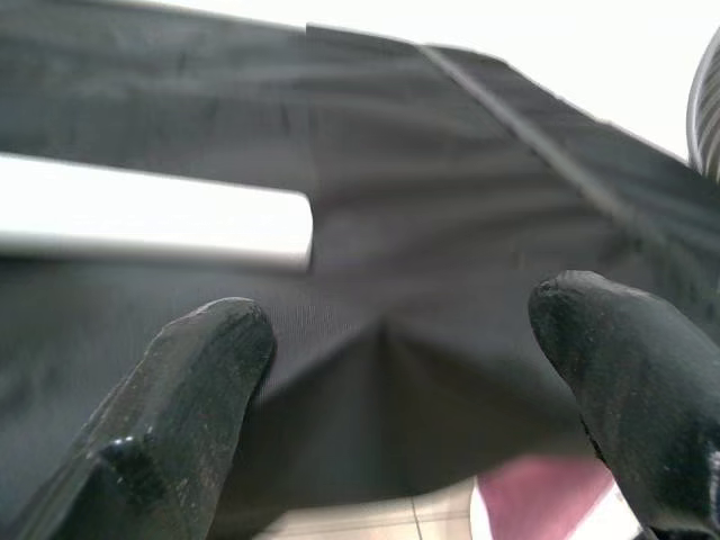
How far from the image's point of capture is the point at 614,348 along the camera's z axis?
0.071m

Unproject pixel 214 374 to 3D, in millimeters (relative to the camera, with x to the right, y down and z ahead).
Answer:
(-22, 17, 72)

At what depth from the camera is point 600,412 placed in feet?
0.247

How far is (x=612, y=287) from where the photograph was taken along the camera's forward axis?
8.1 centimetres

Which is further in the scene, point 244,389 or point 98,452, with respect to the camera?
point 244,389

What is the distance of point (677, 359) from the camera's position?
61 mm

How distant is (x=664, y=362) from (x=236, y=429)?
0.071m

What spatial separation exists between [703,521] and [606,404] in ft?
0.064

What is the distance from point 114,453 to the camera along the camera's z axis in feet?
0.181

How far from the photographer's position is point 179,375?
0.214ft

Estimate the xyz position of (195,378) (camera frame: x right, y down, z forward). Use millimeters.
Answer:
(-24, 17, 67)

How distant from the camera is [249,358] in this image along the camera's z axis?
0.088m

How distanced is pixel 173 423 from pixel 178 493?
0.034 feet

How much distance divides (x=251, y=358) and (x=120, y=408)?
0.031m

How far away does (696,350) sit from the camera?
0.201ft

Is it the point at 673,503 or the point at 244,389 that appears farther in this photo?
the point at 244,389

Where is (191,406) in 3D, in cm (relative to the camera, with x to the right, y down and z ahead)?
(-2.3, 2.0, 6.5)

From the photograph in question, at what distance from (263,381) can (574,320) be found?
0.216 feet

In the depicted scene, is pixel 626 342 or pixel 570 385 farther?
pixel 570 385

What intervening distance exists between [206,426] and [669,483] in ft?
0.216

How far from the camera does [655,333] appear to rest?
0.066 m
